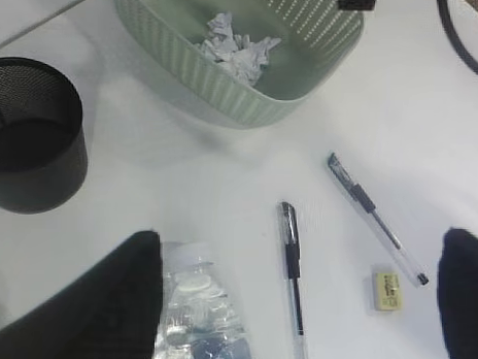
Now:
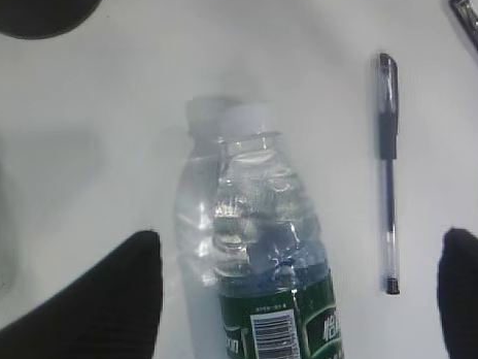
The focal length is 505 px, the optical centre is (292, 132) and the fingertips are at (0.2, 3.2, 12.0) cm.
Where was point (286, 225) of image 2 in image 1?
[220, 335]
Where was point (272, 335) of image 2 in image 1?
out of view
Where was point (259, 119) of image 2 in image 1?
[196, 254]
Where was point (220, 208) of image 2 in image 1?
[170, 324]
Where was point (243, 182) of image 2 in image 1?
[187, 304]
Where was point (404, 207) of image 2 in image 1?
[309, 315]
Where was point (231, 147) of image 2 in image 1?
[177, 277]
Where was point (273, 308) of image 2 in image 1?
out of view
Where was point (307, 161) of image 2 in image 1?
[234, 285]
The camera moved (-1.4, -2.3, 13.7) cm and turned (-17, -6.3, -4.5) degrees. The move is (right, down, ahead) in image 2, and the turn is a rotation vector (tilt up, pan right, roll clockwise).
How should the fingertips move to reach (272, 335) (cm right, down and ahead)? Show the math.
In image 1: out of view, so can't triangulate
Depth ~ 24.2 cm
Right of the camera = (x - centre x) * depth / focal length = (272 - 292) * 24.2 / 505 = -1.0 cm
Down from the camera = (y - centre y) * depth / focal length = (335 - 132) * 24.2 / 505 = 9.7 cm
Offset = (right, down, depth) - fingertips = (-1.0, 9.7, 24.2) - (0.2, 3.2, 12.0) = (-1.2, 6.5, 12.2) cm
Between the fingers? no
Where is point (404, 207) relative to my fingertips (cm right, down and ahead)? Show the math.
In image 1: (309, 315)
Lens distortion: small
Without the rotation = (309, 315) rotated by (17, 6.3, 4.5) degrees = (355, 161)
Shift in x = 355 - 404 = -49 px
Pixels from centre = 355 - 292 = 63 px
Depth = (focal length * move right - pixels from centre * move ahead) / shift = (505 * (-1.4) - 63 * 13.7) / (-49) = (-707 - 863.1) / (-49) = -1570.1 / (-49) = 32.0 cm
Right of the camera = (x - centre x) * depth / focal length = (404 - 292) * 32.0 / 505 = 7.1 cm
Down from the camera = (y - centre y) * depth / focal length = (207 - 132) * 32.0 / 505 = 4.8 cm
Offset = (right, down, depth) - fingertips = (7.1, 4.8, 32.0) - (0.2, 3.2, 12.0) = (6.9, 1.6, 20.0) cm
Between the fingers? no
